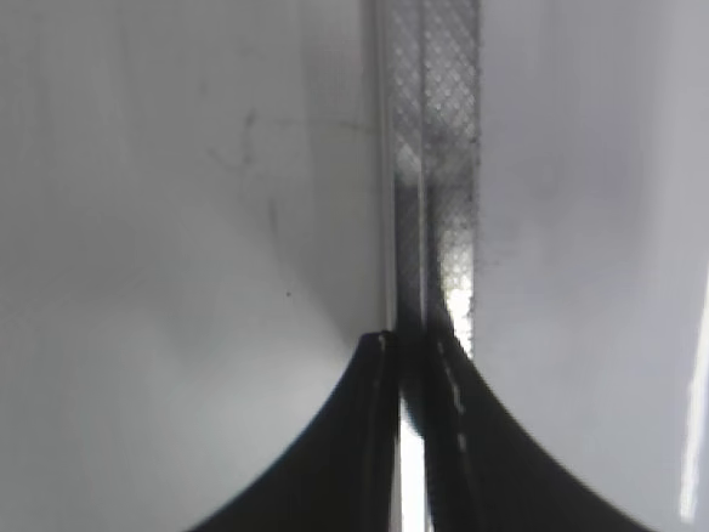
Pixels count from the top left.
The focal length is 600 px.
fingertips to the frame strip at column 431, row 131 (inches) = right 0, up 2 and forward 0
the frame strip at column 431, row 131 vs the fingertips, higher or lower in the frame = higher
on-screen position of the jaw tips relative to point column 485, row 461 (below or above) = above
